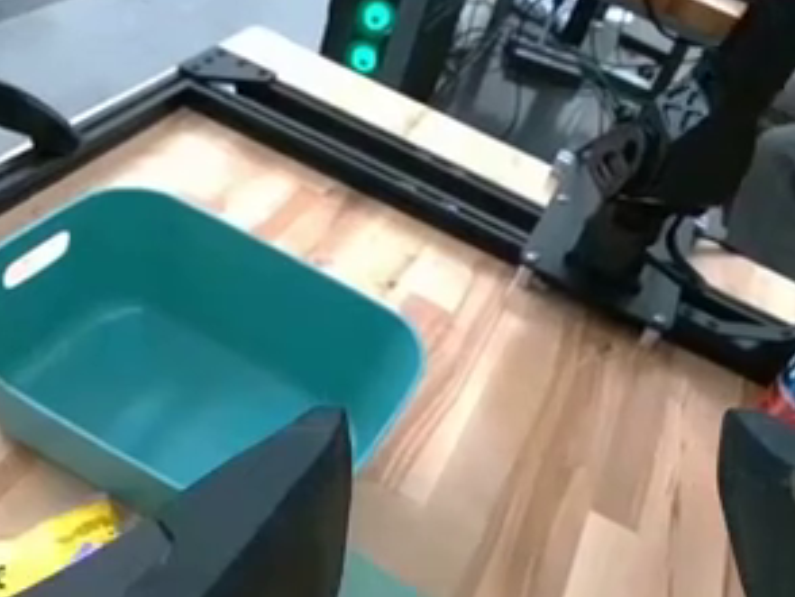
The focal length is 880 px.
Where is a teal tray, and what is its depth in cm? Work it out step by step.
Position in the image: (163, 336)
Opposite edges: (103, 490), (241, 230)
Apparent size = √((241 − 103)² + (490 − 230)²) = 294 px
True size ≈ 15.7 cm
Distance from the camera = focal length × true size / apparent size = 880 × 15.7 / 294 = 47.0 cm
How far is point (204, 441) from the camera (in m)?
0.46
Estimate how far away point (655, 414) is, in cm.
61.1
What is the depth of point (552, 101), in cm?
269.9
